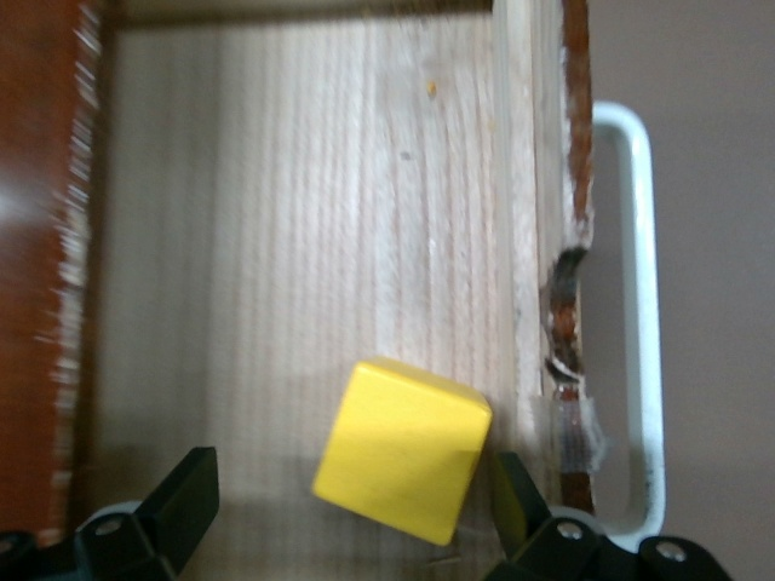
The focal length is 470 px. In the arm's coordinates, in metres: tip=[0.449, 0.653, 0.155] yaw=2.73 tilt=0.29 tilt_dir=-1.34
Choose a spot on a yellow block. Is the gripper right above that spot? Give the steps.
Yellow block: at (402, 454)
Going straight down, the gripper lands at: (363, 458)
Offset right in the picture: about 0.014 m
Offset up in the picture: about 0.002 m
Picture right, in the arm's axes = (cos(yaw), sin(yaw)) = (cos(2.73), sin(2.73)) = (-0.916, 0.400)
Picture up, in the arm's axes = (-sin(yaw), cos(yaw)) = (-0.400, -0.916)
Move = offset right * picture right + offset up * picture up = 0.014 * (-0.916, 0.400) + 0.002 * (-0.400, -0.916) = (-0.014, 0.004) m
Target = tip + move = (0.449, 0.653) + (-0.014, 0.004) = (0.435, 0.657) m
Distance to move = sqrt((-0.014)^2 + 0.004^2) = 0.015 m
Lined up (within 0.02 m)? 0.015 < 0.02, so yes
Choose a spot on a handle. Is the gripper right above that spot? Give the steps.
Handle: at (618, 124)
Going straight down, the gripper lands at: (363, 458)
Offset right in the picture: about 0.100 m
Offset up in the picture: about 0.124 m
Picture right, in the arm's axes = (cos(yaw), sin(yaw)) = (cos(2.73), sin(2.73)) = (-0.916, 0.400)
Picture up, in the arm's axes = (-sin(yaw), cos(yaw)) = (-0.400, -0.916)
Move = offset right * picture right + offset up * picture up = 0.100 * (-0.916, 0.400) + 0.124 * (-0.400, -0.916) = (-0.141, -0.074) m
Target = tip + move = (0.449, 0.653) + (-0.141, -0.074) = (0.308, 0.579) m
Distance to move = sqrt((-0.141)^2 + (-0.074)^2) = 0.159 m
Lined up (within 0.02 m)? 0.159 >= 0.02, so no
